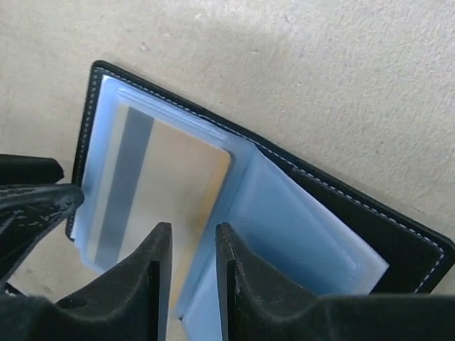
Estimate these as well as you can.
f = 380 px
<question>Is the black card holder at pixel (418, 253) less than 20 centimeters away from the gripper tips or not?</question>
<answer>Yes.</answer>
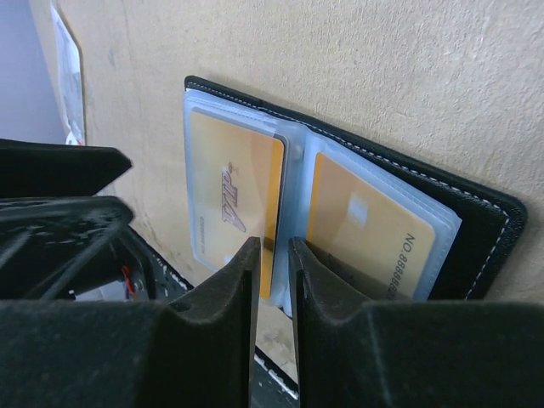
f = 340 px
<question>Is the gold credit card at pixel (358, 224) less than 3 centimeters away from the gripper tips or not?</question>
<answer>No.</answer>
